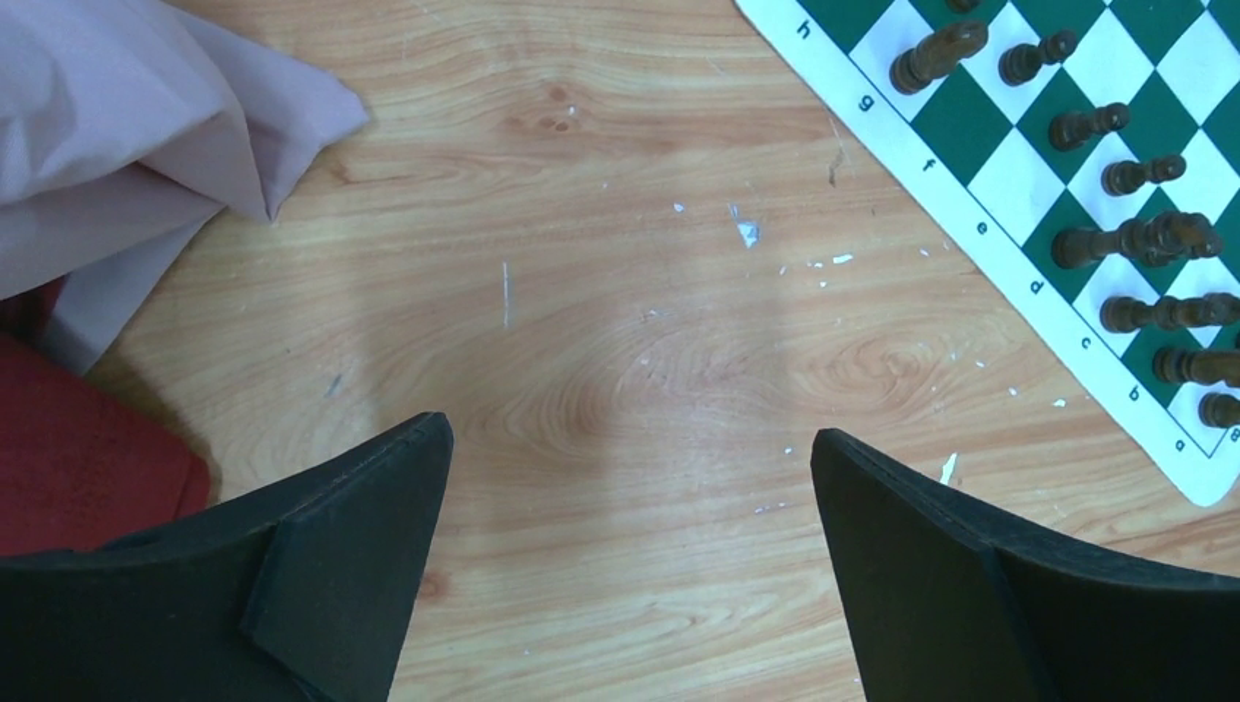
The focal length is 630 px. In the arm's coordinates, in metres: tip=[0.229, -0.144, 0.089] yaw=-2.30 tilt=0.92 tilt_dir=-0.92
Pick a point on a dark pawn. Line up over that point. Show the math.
Dark pawn: pixel (1027, 57)
Where the gripper would land: (576, 411)
Gap right in the picture ≈ 0.180 m
Gap up in the picture ≈ 0.146 m
Picture right, in the arm's axes = (cos(yaw), sin(yaw)) = (cos(-2.30), sin(-2.30)) = (-0.666, -0.746)
Picture up, in the arm's axes = (-sin(yaw), cos(yaw)) = (0.746, -0.666)
Move = gap right × picture right + gap up × picture up = 0.180 × (-0.666, -0.746) + 0.146 × (0.746, -0.666) = (-0.011, -0.232) m
New position = tip + move = (0.229, -0.144) + (-0.011, -0.232) = (0.218, -0.376) m
Length of the move = √((-0.011)² + (-0.232)²) = 0.232 m
Lined up before the move (within 0.02 m)? 0.232 ≥ 0.02, so no
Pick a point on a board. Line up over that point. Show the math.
Board: pixel (958, 139)
Where the gripper would land: (576, 411)
Gap right in the picture ≈ 0.158 m
Gap up in the picture ≈ 0.114 m
Picture right, in the arm's axes = (cos(yaw), sin(yaw)) = (cos(-2.30), sin(-2.30)) = (-0.666, -0.746)
Picture up, in the arm's axes = (-sin(yaw), cos(yaw)) = (0.746, -0.666)
Move = gap right × picture right + gap up × picture up = 0.158 × (-0.666, -0.746) + 0.114 × (0.746, -0.666) = (-0.020, -0.194) m
New position = tip + move = (0.229, -0.144) + (-0.020, -0.194) = (0.209, -0.338) m
Length of the move = √((-0.020)² + (-0.194)²) = 0.195 m
Lined up before the move (within 0.02 m)? 0.195 ≥ 0.02, so no
